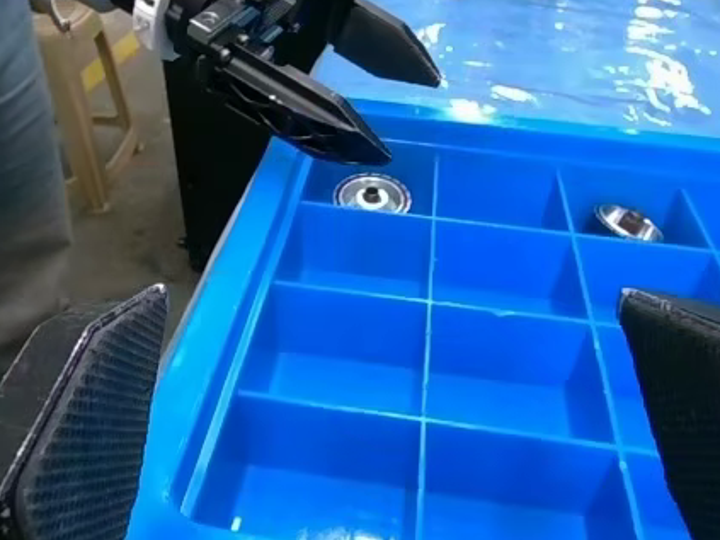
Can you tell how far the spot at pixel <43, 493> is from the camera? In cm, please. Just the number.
6.1
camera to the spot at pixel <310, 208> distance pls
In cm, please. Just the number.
26.9
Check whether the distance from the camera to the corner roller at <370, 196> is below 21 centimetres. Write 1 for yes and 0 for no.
0
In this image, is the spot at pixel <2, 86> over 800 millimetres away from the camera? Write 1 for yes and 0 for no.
0
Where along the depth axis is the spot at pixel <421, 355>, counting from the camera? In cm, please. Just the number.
24.8
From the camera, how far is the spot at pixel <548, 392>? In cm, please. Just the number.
24.4
